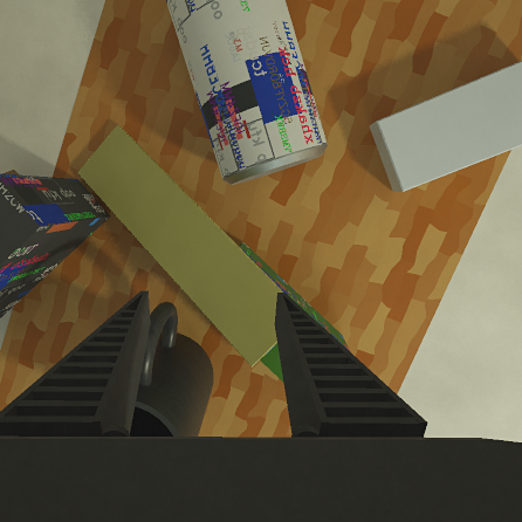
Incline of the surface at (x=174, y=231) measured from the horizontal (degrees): 17°
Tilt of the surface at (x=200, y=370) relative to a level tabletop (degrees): 90°
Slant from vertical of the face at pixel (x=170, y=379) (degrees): 0°
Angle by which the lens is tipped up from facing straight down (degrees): 9°
